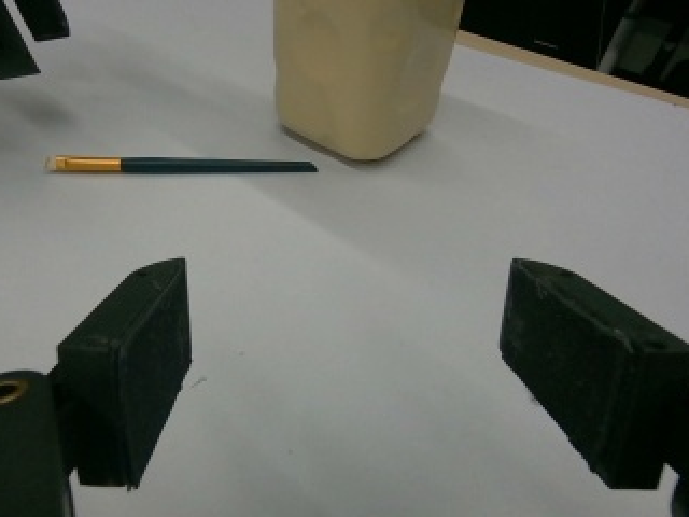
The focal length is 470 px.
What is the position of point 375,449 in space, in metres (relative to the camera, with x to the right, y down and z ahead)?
(0.010, 0.064, 0.158)

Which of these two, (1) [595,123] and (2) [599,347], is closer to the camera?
(2) [599,347]

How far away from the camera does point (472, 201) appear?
0.863 feet

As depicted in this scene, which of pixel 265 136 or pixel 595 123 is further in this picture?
pixel 595 123

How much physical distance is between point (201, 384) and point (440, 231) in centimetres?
13.9

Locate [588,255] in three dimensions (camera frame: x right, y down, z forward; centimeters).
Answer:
(12.0, -0.2, 24.0)

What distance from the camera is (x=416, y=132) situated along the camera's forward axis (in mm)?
286

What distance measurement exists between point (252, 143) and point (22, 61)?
129 mm

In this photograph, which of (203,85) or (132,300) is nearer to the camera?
(132,300)

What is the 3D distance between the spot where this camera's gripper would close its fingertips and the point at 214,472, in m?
0.080

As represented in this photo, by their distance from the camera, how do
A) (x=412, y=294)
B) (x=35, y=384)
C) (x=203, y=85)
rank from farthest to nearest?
1. (x=203, y=85)
2. (x=412, y=294)
3. (x=35, y=384)

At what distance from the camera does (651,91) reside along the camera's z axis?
17.12 inches

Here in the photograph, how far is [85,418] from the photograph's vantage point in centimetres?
6.3

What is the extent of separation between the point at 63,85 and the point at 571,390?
363 millimetres

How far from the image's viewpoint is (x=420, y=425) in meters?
0.166

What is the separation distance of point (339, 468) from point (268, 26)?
0.402 meters

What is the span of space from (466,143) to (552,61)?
0.814 ft

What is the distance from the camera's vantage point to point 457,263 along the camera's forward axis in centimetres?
22.6

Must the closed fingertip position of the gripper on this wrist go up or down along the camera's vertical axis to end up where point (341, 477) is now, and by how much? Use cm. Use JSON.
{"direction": "down", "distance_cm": 6.2}

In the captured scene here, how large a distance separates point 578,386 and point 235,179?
0.211 m

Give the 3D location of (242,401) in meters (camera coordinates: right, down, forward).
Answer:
(-0.037, 0.051, 0.164)

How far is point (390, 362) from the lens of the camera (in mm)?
183

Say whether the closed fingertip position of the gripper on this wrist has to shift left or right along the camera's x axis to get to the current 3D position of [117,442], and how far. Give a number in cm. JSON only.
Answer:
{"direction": "left", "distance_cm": 3.2}

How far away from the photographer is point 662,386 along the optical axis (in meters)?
0.072

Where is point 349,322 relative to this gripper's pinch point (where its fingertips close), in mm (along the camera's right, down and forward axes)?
(3, 18, 82)

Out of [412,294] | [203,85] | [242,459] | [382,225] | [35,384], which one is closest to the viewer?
[35,384]

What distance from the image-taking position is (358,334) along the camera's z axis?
0.626 ft
